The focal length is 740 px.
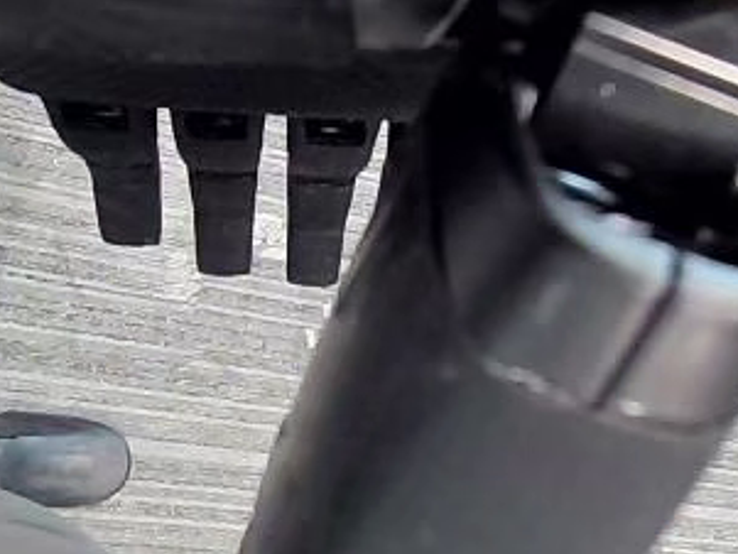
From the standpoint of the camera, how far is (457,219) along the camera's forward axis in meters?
0.056

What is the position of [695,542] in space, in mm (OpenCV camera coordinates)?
(340, 278, 793)

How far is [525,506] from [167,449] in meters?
0.608

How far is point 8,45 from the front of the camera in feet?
0.234

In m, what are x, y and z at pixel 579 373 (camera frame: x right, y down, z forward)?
(0.015, 0.007, 0.055)

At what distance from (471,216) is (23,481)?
0.605 m

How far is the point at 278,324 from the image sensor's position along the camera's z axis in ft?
2.202

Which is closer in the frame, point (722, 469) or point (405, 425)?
point (405, 425)

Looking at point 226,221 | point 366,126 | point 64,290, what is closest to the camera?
point 366,126

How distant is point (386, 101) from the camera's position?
8.4cm

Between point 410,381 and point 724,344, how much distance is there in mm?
23

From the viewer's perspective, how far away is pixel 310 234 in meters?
0.162

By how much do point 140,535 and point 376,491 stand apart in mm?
610

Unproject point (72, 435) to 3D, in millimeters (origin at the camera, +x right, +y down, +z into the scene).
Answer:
(-241, 129, 593)

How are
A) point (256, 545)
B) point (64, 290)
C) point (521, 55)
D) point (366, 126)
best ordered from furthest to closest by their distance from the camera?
point (64, 290), point (366, 126), point (256, 545), point (521, 55)

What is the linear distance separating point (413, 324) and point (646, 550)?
30 millimetres

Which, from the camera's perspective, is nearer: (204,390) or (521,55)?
(521,55)

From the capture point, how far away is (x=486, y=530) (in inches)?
2.50

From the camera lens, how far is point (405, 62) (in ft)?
0.223

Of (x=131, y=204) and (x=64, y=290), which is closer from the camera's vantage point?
(x=131, y=204)

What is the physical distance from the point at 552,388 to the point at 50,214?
634 mm

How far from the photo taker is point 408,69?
71 mm

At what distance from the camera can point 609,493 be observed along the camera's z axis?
6.1 cm
